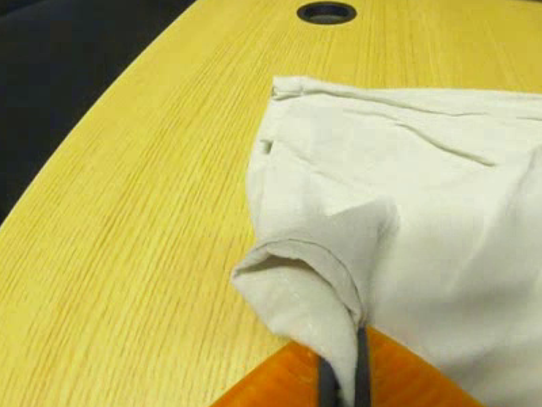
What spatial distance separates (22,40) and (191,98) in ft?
1.217

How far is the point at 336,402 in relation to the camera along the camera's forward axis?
10.3cm

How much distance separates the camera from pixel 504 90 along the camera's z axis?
258mm

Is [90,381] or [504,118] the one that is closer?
[90,381]

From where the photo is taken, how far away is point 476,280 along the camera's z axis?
0.501ft

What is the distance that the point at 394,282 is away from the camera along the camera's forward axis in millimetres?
158

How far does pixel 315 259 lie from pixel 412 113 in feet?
0.453

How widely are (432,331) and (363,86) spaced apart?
192 millimetres

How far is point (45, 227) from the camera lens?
19.9 cm

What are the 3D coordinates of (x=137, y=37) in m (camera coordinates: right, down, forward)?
(-0.179, -0.231, 0.500)

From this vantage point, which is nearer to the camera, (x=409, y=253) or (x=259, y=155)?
(x=409, y=253)

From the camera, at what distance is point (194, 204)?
0.204m

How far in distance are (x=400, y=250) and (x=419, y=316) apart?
0.033 metres

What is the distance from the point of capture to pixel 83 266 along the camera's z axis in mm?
181

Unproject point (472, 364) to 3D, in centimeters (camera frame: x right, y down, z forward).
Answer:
(6.6, 6.6, 13.0)

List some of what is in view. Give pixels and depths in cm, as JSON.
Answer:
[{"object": "cuff", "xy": [313, 276], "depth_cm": 14.4}]

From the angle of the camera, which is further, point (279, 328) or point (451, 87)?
point (451, 87)

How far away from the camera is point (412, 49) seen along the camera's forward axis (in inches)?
12.09
